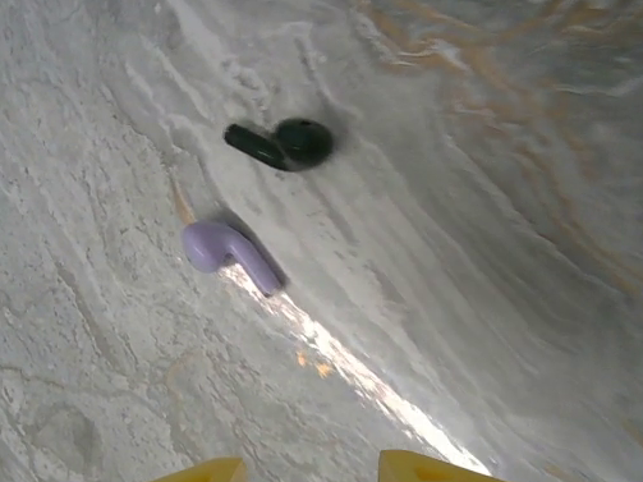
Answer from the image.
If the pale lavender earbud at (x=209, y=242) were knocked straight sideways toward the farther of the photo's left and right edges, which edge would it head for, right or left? right
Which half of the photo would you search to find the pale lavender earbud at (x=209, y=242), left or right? left
